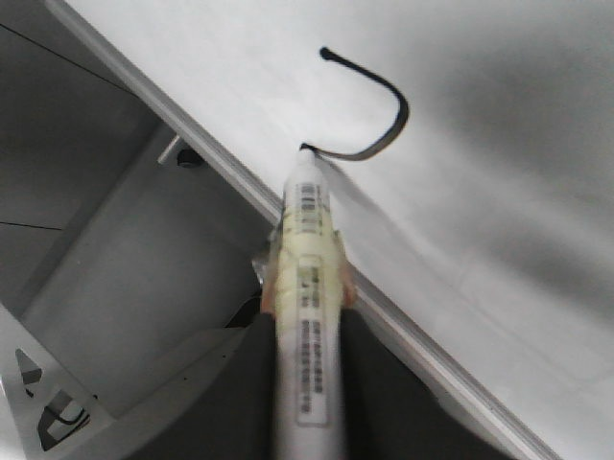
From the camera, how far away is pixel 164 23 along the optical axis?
0.20 meters

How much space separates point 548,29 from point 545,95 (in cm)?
1.3

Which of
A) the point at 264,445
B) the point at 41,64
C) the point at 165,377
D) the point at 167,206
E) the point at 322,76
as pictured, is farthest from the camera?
the point at 167,206

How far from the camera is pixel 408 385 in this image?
8.1 centimetres

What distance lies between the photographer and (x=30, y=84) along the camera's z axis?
1033 millimetres

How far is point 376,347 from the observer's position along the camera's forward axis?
0.10 metres

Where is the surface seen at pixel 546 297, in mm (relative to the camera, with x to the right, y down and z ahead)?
(61, 20, 123)

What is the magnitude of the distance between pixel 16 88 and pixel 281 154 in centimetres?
106.8

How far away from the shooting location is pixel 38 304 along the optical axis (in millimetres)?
1479

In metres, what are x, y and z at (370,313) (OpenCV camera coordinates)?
(0.027, 0.042, 0.210)

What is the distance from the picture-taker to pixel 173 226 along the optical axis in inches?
51.72

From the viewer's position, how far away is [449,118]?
10.8cm

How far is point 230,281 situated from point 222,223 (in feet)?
0.51

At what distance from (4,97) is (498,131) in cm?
117.6

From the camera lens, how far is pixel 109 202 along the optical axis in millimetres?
1403

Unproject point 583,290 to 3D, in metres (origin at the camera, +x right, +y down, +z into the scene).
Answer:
(0.064, 0.017, 0.111)

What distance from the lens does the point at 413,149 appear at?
4.96 inches

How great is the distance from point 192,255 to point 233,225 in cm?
15.2

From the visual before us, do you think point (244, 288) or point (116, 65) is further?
point (244, 288)

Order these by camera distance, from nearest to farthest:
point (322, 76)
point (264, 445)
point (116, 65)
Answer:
point (264, 445), point (322, 76), point (116, 65)

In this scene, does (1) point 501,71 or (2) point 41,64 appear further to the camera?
(2) point 41,64

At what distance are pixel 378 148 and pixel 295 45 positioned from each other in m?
0.04

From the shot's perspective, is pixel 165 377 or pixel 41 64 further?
pixel 41 64
